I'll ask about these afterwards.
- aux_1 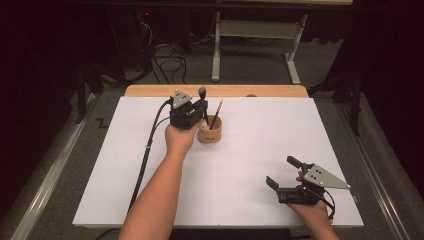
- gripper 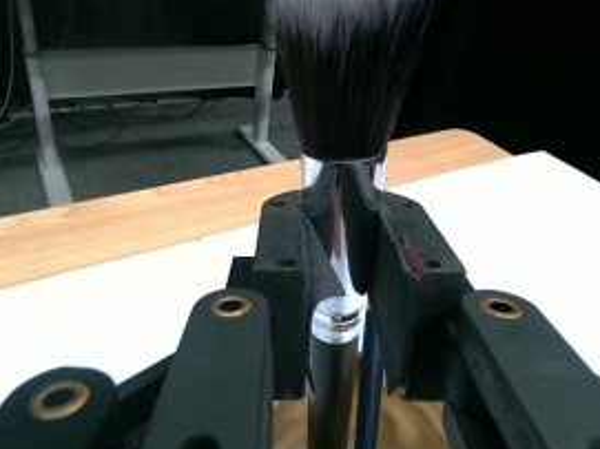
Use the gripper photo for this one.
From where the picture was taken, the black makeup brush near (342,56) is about 7.4 centimetres away.
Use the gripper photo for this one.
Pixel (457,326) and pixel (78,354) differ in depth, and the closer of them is pixel (457,326).
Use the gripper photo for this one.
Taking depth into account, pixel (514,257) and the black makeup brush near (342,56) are 33.1 centimetres apart.
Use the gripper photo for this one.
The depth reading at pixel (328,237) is 9.2 centimetres.
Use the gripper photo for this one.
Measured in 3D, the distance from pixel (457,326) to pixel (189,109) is 214.8 centimetres.
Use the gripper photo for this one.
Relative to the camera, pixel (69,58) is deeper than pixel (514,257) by 104.7 centimetres.
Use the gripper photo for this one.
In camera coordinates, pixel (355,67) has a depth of 7.5 centimetres.
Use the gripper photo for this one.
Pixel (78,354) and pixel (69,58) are 141.8 centimetres apart.
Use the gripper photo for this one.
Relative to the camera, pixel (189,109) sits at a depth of 209.4 centimetres.
